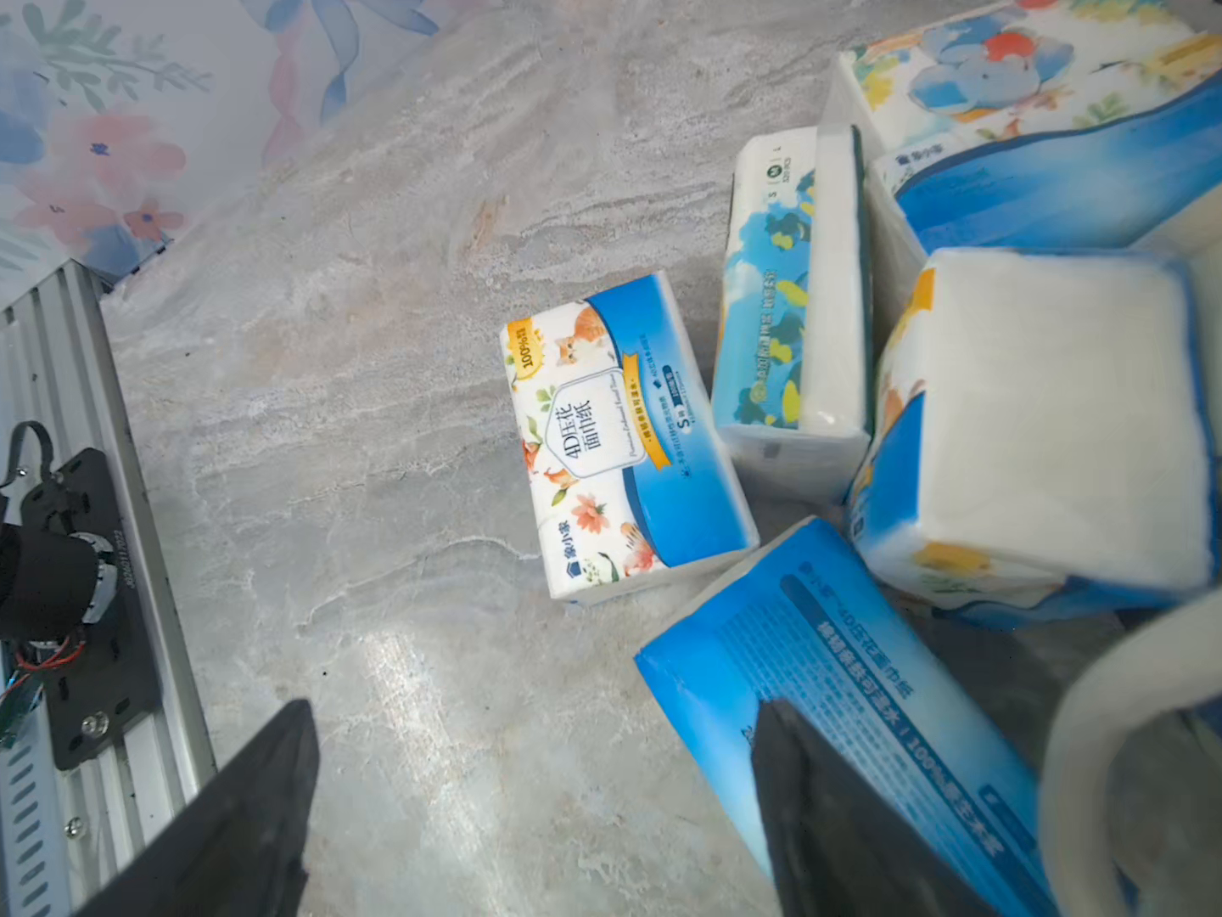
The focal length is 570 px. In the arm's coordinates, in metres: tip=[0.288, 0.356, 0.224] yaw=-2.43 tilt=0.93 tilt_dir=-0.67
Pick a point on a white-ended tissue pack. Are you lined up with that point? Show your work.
White-ended tissue pack: at (789, 367)
Going straight down, the gripper lands at: (653, 710)
Error right in the picture ≈ 0.071 m
Error up in the picture ≈ 0.119 m
Picture right, in the arm's axes = (cos(yaw), sin(yaw)) = (cos(-2.43), sin(-2.43)) = (-0.757, -0.653)
Picture up, in the arm's axes = (-sin(yaw), cos(yaw)) = (0.653, -0.757)
Move = error right · picture right + error up · picture up = 0.071 · (-0.757, -0.653) + 0.119 · (0.653, -0.757) = (0.024, -0.136) m
Goal = tip + move = (0.288, 0.356) + (0.024, -0.136) = (0.312, 0.220) m
Length of the move = √(0.024² + (-0.136)²) = 0.138 m
Lined up (within 0.02 m)? 0.138 ≥ 0.02, so no
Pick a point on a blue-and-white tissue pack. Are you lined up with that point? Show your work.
Blue-and-white tissue pack: at (795, 632)
Going straight down, the gripper lands at: (653, 710)
Error right in the picture ≈ 0.061 m
Error up in the picture ≈ 0.027 m
Picture right, in the arm's axes = (cos(yaw), sin(yaw)) = (cos(-2.43), sin(-2.43)) = (-0.757, -0.653)
Picture up, in the arm's axes = (-sin(yaw), cos(yaw)) = (0.653, -0.757)
Move = error right · picture right + error up · picture up = 0.061 · (-0.757, -0.653) + 0.027 · (0.653, -0.757) = (-0.029, -0.060) m
Goal = tip + move = (0.288, 0.356) + (-0.029, -0.060) = (0.259, 0.296) m
Length of the move = √((-0.029)² + (-0.060)²) = 0.067 m
Lined up (within 0.02 m)? 0.067 ≥ 0.02, so no
